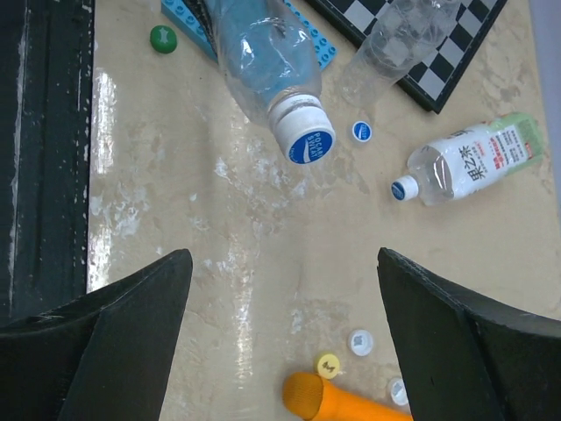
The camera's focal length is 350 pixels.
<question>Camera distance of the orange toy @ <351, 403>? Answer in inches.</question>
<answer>15.1 inches</answer>
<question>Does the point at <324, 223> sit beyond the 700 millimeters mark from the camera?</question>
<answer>no</answer>
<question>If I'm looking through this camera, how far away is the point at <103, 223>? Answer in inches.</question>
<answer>14.3 inches</answer>
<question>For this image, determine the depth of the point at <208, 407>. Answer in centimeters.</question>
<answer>37.1 centimeters</answer>
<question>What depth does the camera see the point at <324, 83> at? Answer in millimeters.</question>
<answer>466 millimeters</answer>
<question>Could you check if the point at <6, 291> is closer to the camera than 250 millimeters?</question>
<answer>no</answer>
